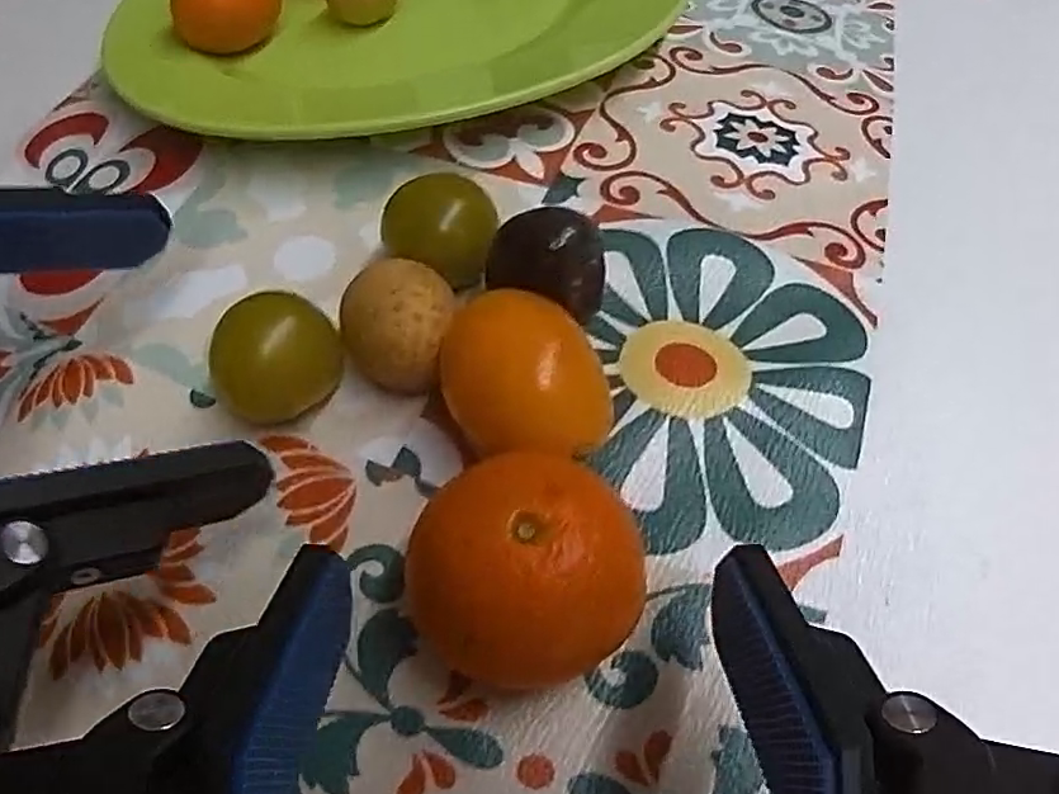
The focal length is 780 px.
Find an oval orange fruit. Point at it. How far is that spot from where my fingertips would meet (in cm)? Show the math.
Where the fingertips would meet: pixel (538, 563), depth ≈ 12.9 cm
Oval orange fruit: pixel (523, 369), depth ≈ 13.9 cm
Ahead = object depth - fingertip depth = 13.9 - 12.9 = 1.0 cm
Right of the fingertips ≈ -0.3 cm
Down from the fingertips ≈ -3.3 cm
Total distance = sqrt(ahead^2 + right^2 + down^2) = sqrt(1.0^2 + (-0.3)^2 + (-3.3)^2) = 3.5 cm
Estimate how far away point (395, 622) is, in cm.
13.6
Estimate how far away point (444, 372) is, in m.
0.148
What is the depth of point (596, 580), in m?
0.112
